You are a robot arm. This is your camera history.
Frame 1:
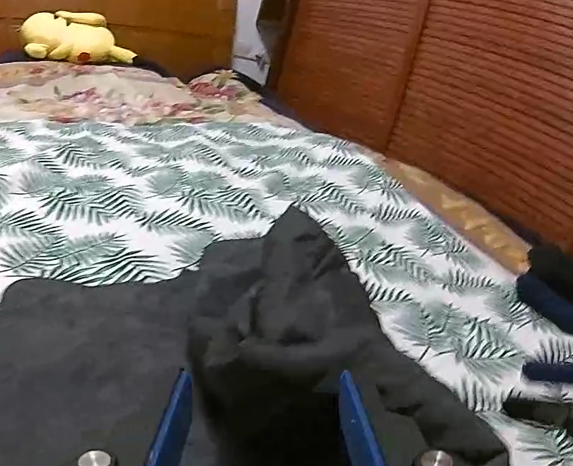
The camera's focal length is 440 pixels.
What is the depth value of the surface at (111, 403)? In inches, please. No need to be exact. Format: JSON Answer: {"answer_in": 10}
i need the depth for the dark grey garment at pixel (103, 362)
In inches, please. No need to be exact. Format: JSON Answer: {"answer_in": 11}
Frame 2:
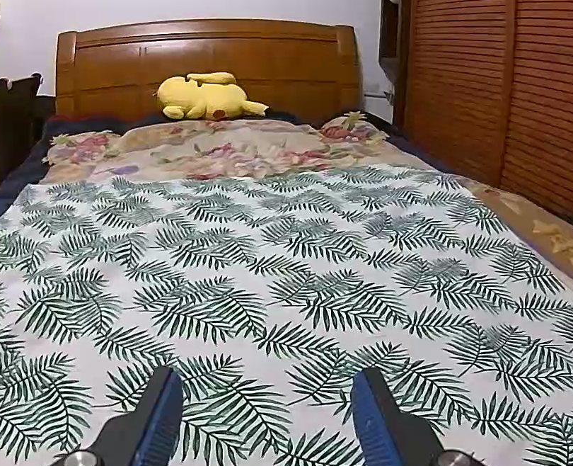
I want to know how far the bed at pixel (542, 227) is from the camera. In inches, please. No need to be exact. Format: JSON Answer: {"answer_in": 32}
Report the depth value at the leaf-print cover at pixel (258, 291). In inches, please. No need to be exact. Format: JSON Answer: {"answer_in": 25}
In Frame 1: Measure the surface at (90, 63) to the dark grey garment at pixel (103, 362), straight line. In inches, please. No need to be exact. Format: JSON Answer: {"answer_in": 59}
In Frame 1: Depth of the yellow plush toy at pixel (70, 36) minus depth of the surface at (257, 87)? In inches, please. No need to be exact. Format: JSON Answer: {"answer_in": -14}
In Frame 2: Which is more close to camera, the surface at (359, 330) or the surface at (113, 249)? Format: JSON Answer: {"answer": "surface at (359, 330)"}
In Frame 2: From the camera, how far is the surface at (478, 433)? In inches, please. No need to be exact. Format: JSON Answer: {"answer_in": 15}
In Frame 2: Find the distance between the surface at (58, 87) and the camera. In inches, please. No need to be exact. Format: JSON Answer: {"answer_in": 69}
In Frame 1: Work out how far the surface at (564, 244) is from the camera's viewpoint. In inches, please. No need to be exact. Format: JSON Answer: {"answer_in": 33}
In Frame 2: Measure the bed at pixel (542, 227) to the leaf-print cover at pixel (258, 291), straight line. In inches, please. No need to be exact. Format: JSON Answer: {"answer_in": 24}
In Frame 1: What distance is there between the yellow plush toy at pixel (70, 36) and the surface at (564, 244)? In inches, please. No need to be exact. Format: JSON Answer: {"answer_in": 66}
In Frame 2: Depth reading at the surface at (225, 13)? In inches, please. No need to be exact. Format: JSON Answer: {"answer_in": 75}
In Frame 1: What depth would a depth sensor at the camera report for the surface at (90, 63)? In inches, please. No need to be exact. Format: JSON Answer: {"answer_in": 56}
